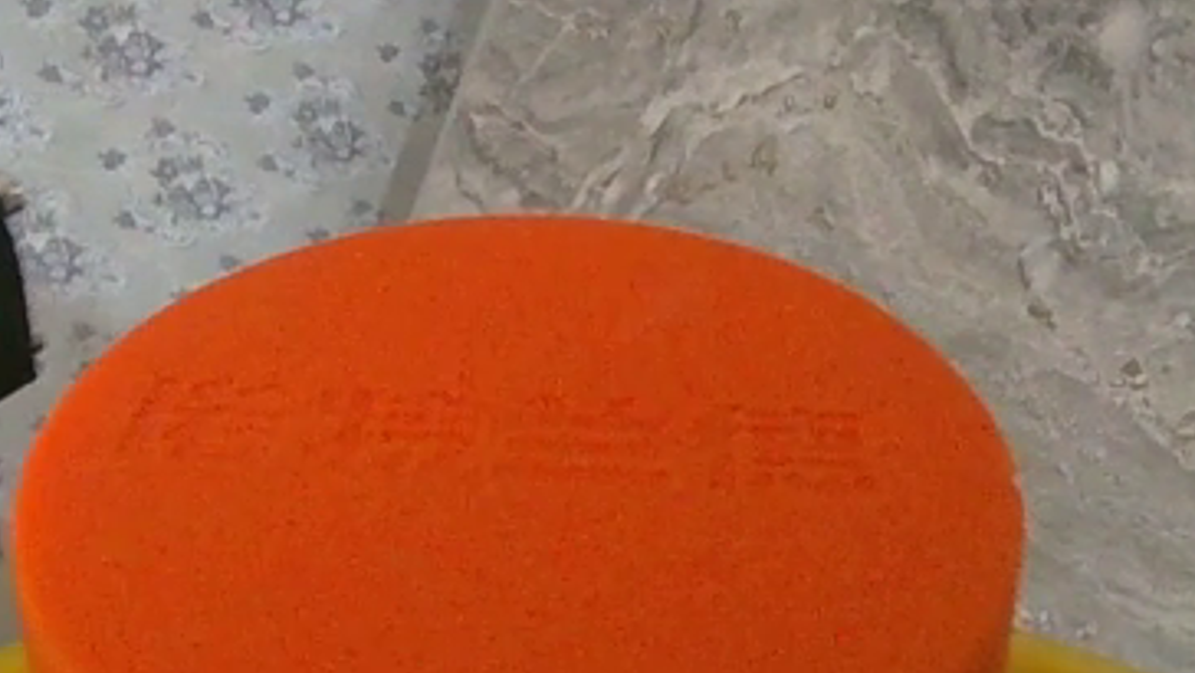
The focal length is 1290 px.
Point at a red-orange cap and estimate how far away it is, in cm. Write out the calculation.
Pixel: (520, 586)
Endpoints: (24, 602), (1012, 602)
Size in the image = 1012 - 24 = 988 px
Physical size: about 4.3 cm
Depth = focal length * physical size / size in the image = 1290 * 4.3 / 988 = 5.6 cm
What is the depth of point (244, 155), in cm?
71.9
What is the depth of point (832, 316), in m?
0.07
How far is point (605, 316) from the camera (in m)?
0.07
